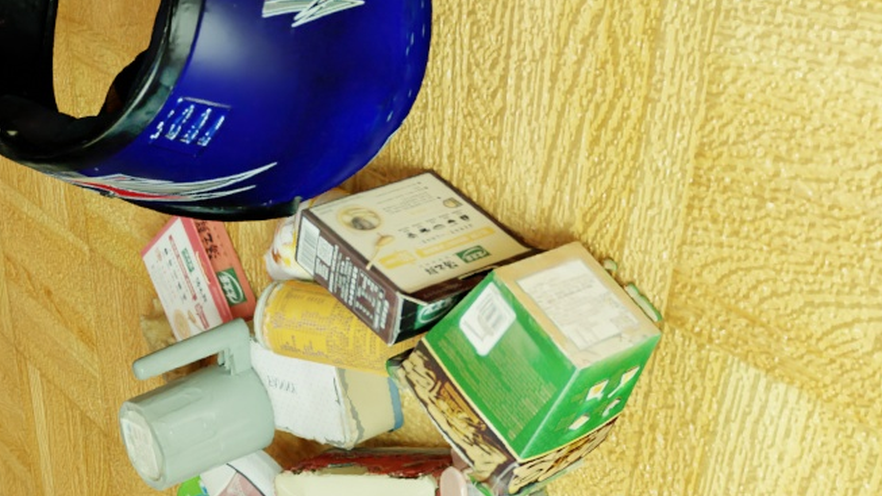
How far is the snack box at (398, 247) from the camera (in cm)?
79.0
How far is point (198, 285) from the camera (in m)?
1.093
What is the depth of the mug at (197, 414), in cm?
101.2
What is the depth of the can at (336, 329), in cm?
88.7
